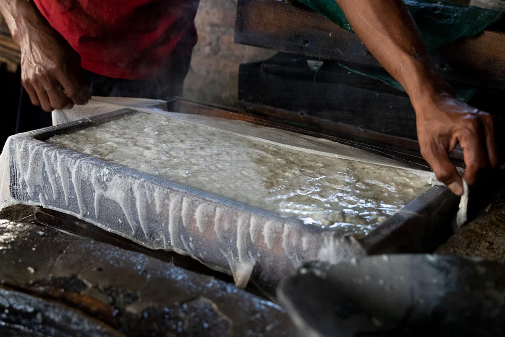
Length of the wooden tofu mold located at <201, 210>? I need it in inches. Leave out the unit.
23.6

